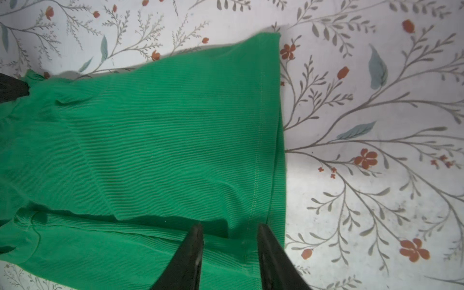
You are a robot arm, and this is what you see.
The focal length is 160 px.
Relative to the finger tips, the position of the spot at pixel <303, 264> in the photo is lower.
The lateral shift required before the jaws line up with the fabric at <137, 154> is 10 cm left.
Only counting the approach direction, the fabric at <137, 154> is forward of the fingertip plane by 10 cm.
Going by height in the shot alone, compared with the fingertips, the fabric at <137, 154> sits higher.
